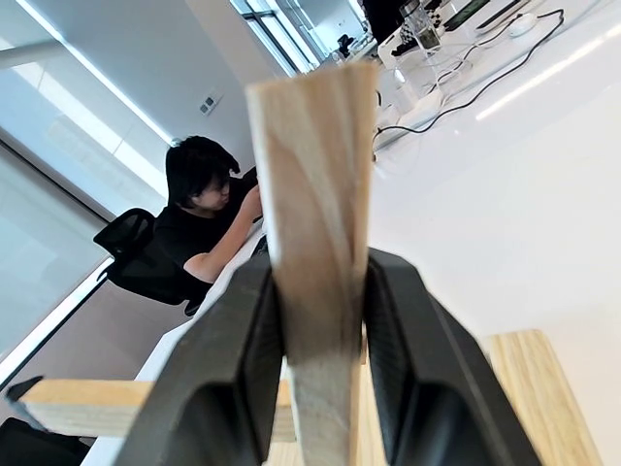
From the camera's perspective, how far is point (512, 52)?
584 mm

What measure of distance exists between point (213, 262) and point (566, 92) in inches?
35.83

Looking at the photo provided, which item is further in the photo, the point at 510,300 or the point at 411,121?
the point at 411,121

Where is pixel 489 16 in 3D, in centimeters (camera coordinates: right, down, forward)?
(51.8, -68.1, 86.2)

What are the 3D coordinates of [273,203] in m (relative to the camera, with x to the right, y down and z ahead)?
(-0.009, -0.010, 0.068)

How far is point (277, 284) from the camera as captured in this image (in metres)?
0.075

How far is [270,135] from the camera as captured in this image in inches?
2.48

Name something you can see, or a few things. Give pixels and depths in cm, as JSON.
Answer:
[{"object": "leg", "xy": [315, 194], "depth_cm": 6.7}]

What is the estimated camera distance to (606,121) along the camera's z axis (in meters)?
0.305

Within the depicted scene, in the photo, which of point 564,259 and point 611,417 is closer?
point 611,417

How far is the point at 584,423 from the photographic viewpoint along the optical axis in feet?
0.498

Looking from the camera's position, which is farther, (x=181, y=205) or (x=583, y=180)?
(x=181, y=205)

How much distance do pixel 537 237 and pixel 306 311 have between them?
0.285 m

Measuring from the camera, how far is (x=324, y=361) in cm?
8.4

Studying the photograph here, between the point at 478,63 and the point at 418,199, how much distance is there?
460 millimetres

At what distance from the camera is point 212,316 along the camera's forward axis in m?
0.065

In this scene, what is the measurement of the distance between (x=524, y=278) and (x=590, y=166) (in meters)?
0.140

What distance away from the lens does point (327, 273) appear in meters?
0.072
